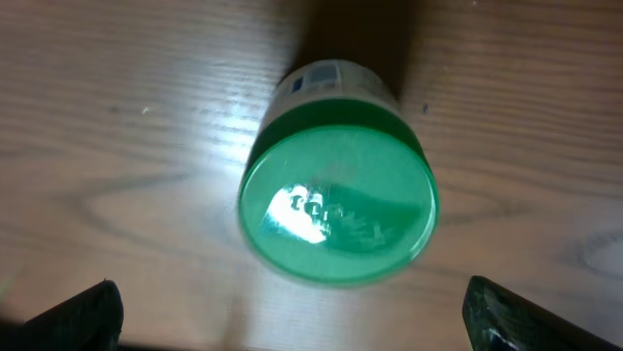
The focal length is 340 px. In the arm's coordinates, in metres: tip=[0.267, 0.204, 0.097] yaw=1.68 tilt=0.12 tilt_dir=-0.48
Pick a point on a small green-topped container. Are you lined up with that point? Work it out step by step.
Small green-topped container: pixel (339, 203)
Going straight down, the gripper lands at: (292, 249)
Gap right in the picture ≈ 0.015 m
Gap up in the picture ≈ 0.019 m
Picture right, in the arm's axes = (cos(yaw), sin(yaw)) = (cos(1.68), sin(1.68)) = (-0.109, 0.994)
Picture up, in the arm's axes = (-sin(yaw), cos(yaw)) = (-0.994, -0.109)
Move = gap right * picture right + gap up * picture up = 0.015 * (-0.109, 0.994) + 0.019 * (-0.994, -0.109) = (-0.021, 0.013) m
Target = tip + move = (0.267, 0.204) + (-0.021, 0.013) = (0.246, 0.217) m
Distance to move = sqrt((-0.021)^2 + 0.013^2) = 0.025 m
Lined up (within 0.02 m)? 0.025 >= 0.02, so no
